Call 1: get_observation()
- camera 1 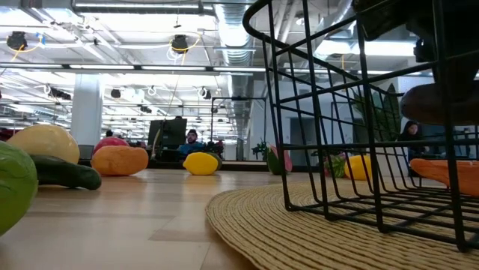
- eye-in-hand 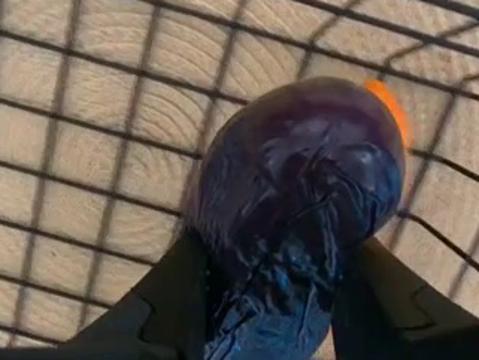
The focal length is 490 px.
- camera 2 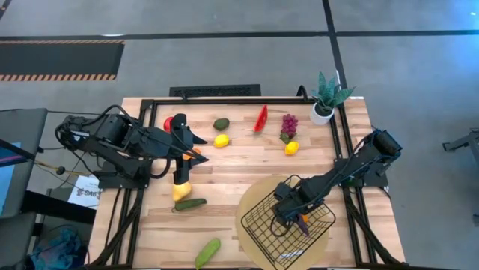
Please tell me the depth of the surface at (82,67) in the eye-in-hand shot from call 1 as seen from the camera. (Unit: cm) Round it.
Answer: Looks like 18 centimeters.
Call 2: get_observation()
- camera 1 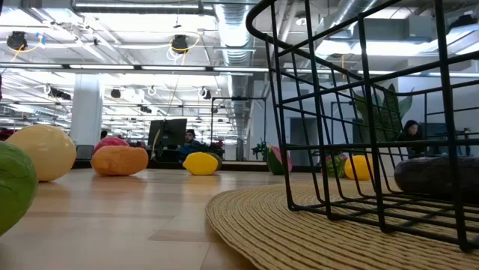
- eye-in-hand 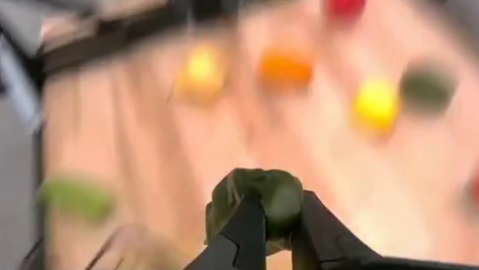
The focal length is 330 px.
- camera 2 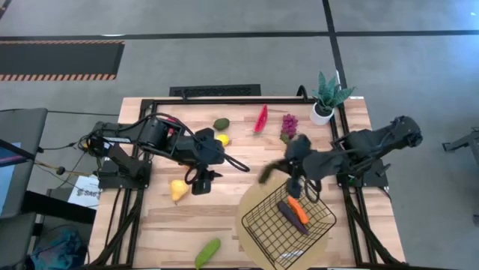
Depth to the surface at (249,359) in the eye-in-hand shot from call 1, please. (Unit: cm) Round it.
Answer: I'd estimate 10 centimeters.
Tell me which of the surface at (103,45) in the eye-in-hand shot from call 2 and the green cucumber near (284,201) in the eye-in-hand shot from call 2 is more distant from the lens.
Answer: The surface at (103,45) in the eye-in-hand shot from call 2, I'd say.
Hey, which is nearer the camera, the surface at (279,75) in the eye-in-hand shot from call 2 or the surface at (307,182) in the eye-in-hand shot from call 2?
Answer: The surface at (307,182) in the eye-in-hand shot from call 2, by the look of it.
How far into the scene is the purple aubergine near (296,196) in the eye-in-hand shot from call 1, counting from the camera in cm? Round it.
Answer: Depth: 9 centimeters.
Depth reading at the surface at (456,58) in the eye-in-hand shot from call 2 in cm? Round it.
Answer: Estimated at 54 centimeters.
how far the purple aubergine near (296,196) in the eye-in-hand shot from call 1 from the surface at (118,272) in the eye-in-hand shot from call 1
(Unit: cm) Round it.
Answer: approx 14 centimeters
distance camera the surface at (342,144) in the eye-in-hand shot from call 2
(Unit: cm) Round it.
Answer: Depth: 49 centimeters.
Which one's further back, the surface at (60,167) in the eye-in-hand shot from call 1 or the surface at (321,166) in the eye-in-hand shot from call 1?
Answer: Farther: the surface at (60,167) in the eye-in-hand shot from call 1
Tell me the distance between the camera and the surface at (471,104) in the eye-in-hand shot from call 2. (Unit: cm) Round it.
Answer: Somewhere near 50 centimeters.
